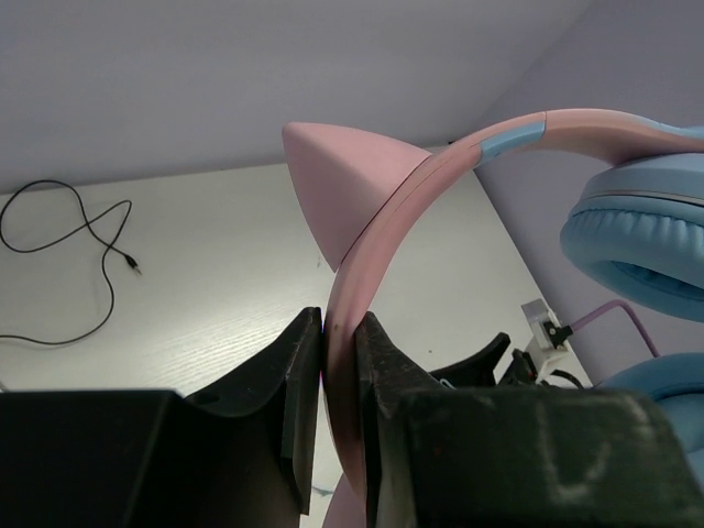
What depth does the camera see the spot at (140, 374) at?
approximately 51.1cm

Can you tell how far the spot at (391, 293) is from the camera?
approximately 72.5cm

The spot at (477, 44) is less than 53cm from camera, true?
no

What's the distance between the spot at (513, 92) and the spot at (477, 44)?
approximately 20.8cm

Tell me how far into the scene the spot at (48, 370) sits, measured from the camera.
approximately 47.3cm

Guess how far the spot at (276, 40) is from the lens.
approximately 50.1cm

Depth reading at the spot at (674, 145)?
approximately 13.9cm

